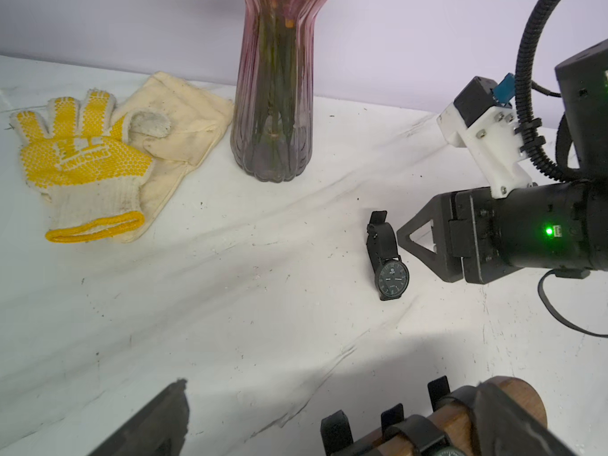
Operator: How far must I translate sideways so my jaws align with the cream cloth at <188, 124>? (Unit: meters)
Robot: left 0.193 m
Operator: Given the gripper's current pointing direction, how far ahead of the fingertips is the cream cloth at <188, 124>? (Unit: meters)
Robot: 0.349 m
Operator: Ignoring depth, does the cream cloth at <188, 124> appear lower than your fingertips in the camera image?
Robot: no
